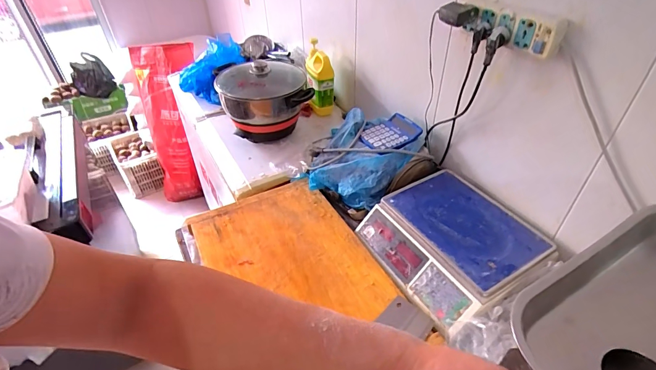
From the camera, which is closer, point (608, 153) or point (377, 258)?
point (608, 153)

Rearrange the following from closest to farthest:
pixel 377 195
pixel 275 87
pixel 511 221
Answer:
pixel 511 221 < pixel 377 195 < pixel 275 87

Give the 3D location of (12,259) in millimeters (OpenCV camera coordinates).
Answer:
(-206, 49, 231)

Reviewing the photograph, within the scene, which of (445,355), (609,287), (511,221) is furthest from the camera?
(511,221)

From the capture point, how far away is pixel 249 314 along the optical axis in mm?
320

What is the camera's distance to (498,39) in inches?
26.81

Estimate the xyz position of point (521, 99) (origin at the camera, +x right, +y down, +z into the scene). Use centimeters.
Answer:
(40.8, -18.0, 74.6)

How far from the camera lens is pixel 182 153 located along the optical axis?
204.2cm

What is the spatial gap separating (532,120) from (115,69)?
246.7 centimetres

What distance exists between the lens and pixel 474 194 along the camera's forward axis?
911mm

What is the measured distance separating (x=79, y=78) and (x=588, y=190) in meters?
2.86

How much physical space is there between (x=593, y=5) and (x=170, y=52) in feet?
5.32

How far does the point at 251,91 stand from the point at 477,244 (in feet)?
2.55

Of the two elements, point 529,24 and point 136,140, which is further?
point 136,140

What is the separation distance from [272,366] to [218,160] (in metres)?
1.15

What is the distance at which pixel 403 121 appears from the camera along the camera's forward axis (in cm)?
102.7

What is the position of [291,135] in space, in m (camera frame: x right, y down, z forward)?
(-0.131, -0.177, 1.258)

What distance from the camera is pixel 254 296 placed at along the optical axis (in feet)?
1.08

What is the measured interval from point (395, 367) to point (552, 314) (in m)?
0.17

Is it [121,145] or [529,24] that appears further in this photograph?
[121,145]

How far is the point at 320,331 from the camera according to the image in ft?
1.01

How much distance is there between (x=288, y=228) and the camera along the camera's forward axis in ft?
3.01

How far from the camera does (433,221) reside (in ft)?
2.67
